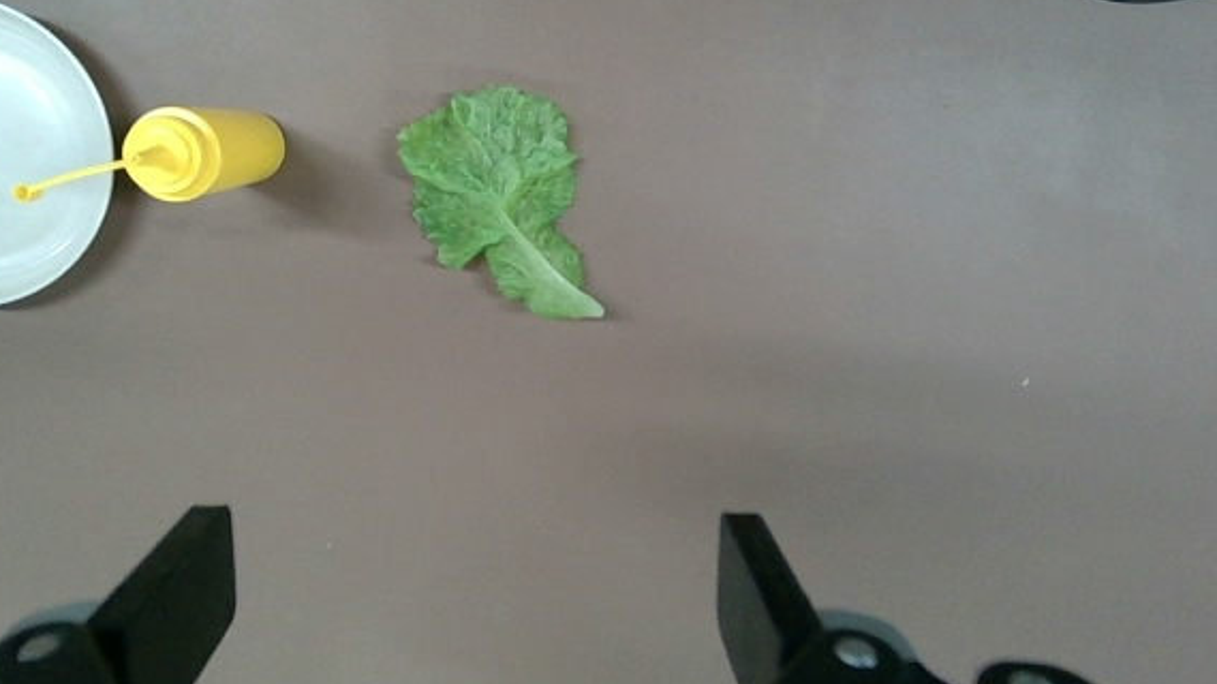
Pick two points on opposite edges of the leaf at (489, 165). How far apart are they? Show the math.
Physical size ≈ 13.8 cm
Endpoints: (476, 92), (514, 298)
Size in the image = sqrt((514 - 476)^2 + (298 - 92)^2) = 209 px
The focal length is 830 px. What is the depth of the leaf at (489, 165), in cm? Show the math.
Distance = focal length * physical size / size in the image = 830 * 13.8 / 209 = 54.8 cm
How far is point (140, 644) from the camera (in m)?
0.115
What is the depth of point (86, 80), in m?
0.516
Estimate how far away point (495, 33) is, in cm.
54.8
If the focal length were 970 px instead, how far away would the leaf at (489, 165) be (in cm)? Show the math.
Distance = focal length * physical size / size in the image = 970 * 13.8 / 209 = 64.0 cm
